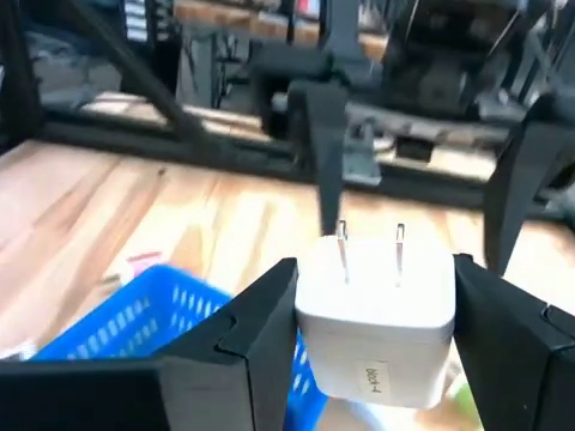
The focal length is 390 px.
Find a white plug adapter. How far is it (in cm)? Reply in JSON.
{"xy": [375, 304], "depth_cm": 9.0}
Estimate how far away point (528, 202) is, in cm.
18.4
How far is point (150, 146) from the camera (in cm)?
48.7
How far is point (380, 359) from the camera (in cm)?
9.5
